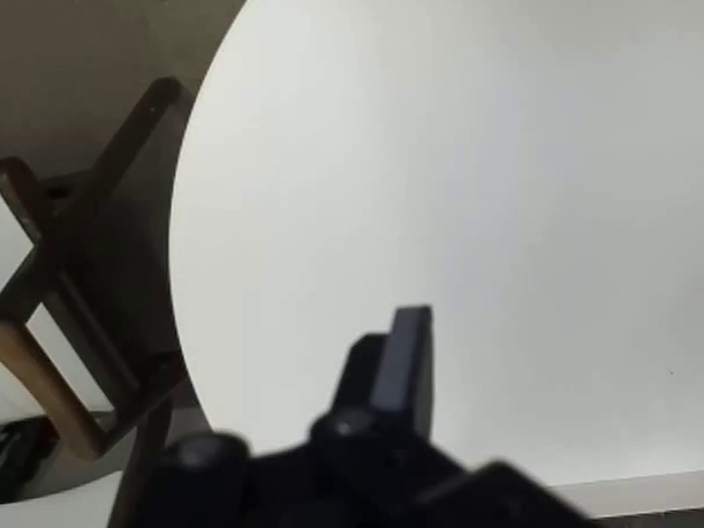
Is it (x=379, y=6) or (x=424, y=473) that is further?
(x=379, y=6)

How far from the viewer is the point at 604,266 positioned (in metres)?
0.714

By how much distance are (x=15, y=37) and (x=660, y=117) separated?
144.4 cm

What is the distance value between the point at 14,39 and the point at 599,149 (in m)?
1.409

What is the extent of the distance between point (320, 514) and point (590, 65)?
57.9cm

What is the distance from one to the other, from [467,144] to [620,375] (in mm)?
269

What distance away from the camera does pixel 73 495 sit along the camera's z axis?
4.407 feet

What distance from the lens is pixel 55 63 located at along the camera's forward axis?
5.762ft

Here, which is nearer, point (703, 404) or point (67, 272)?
point (703, 404)

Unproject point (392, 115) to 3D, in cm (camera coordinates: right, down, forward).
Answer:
(3.4, -12.1, 69.4)

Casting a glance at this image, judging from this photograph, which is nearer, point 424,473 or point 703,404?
point 424,473

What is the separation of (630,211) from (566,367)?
0.173 meters

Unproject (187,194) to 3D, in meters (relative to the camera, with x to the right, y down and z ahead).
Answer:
(-0.141, -0.062, 0.778)

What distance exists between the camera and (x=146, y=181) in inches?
70.26

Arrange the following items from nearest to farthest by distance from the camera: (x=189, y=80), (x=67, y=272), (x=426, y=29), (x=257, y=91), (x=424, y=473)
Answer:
(x=424, y=473) → (x=426, y=29) → (x=257, y=91) → (x=67, y=272) → (x=189, y=80)

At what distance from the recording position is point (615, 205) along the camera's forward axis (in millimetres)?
682

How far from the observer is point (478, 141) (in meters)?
0.682

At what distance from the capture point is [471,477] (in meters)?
0.098

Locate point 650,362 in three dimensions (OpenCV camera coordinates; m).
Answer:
(0.275, 0.092, 0.752)

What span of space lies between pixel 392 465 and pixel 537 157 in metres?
0.595

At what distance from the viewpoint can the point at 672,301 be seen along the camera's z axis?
0.716 m

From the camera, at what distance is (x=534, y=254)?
72.4 cm

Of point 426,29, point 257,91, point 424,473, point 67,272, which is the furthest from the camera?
point 67,272
